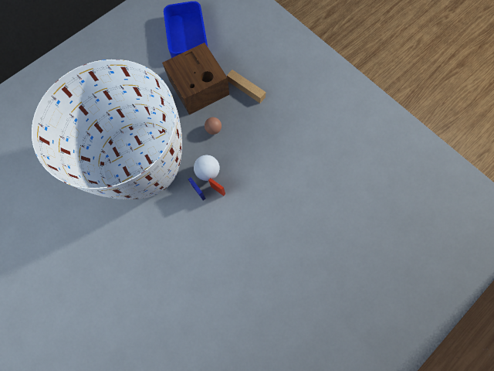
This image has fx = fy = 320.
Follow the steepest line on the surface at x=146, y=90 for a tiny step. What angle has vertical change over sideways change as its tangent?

82°.

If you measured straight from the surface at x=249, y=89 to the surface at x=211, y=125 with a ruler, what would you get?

13.6 cm.

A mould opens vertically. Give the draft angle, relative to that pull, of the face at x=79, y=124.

10°.

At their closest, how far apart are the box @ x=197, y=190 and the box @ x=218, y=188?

2.5 cm.

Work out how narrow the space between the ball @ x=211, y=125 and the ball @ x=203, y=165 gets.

6.0 cm.

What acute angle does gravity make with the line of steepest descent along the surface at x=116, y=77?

5°.

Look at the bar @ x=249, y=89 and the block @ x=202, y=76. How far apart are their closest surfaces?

1.5 cm.

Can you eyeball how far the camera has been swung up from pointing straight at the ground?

17°.

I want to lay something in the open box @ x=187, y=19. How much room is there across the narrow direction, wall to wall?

8.8 cm.

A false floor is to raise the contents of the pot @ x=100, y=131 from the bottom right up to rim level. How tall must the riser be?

19.8 cm.

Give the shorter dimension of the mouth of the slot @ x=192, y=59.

2.0 cm.

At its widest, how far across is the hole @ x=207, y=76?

2.9 cm.

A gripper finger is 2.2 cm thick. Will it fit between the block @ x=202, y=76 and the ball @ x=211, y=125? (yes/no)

Yes.

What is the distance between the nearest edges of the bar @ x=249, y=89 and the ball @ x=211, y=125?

10.4 cm.

